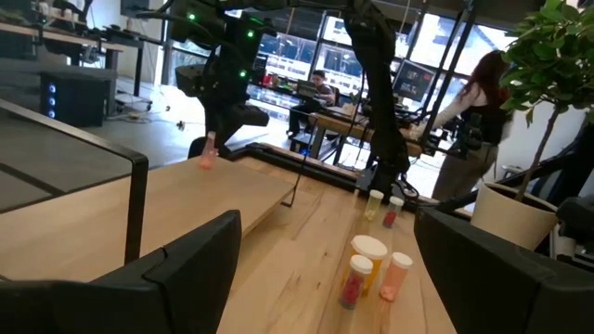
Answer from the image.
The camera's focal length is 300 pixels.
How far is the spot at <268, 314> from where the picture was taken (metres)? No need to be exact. 0.32 metres
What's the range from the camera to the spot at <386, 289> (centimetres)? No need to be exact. 40 centimetres
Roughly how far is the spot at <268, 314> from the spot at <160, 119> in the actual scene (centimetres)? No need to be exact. 380 centimetres
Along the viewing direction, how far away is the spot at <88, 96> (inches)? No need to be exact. 117 inches
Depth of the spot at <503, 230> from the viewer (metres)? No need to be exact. 0.54 metres
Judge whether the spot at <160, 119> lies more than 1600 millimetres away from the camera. Yes
